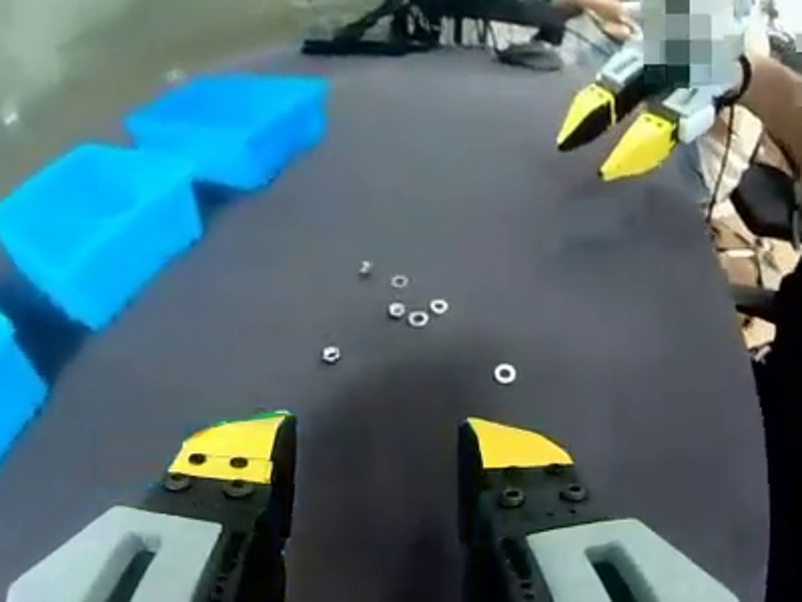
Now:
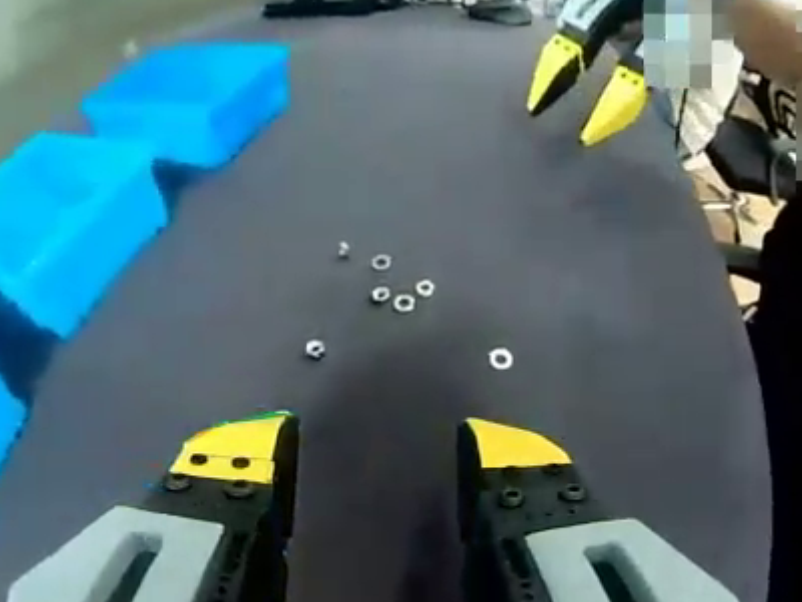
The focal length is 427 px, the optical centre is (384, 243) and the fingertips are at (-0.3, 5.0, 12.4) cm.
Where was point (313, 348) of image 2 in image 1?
[329, 353]
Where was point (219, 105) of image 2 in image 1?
[257, 131]
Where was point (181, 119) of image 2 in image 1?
[221, 141]
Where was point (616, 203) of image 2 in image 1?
[633, 241]
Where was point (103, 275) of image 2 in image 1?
[137, 278]
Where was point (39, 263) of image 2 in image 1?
[76, 260]
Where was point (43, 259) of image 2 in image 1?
[81, 257]
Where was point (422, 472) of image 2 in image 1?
[425, 477]
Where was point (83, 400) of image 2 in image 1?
[106, 389]
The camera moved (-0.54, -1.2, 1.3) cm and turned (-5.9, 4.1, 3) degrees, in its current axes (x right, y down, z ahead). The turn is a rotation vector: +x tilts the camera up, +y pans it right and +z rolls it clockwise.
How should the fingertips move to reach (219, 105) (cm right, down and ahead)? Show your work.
In image 1: (257, 131)
Lens distortion: too large to triangulate
Depth by eye ≈ 26.2 cm
Right of the camera ≈ -11.1 cm
Down from the camera ≈ -9.3 cm
From the fingertips = (right, down, depth) − fingertips = (-11.1, -9.3, 26.2) − (-0.3, 5.0, 12.4) = (-10.8, -14.3, 13.8) cm
Would closing now pinch that exact spot? no
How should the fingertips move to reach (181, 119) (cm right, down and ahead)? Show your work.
In image 1: (221, 141)
Lens distortion: too large to triangulate
Depth by eye ≈ 26.0 cm
Right of the camera ≈ -13.9 cm
Down from the camera ≈ -8.5 cm
From the fingertips = (right, down, depth) − fingertips = (-13.9, -8.5, 26.0) − (-0.3, 5.0, 12.4) = (-13.6, -13.5, 13.6) cm
Would closing now pinch that exact spot? no
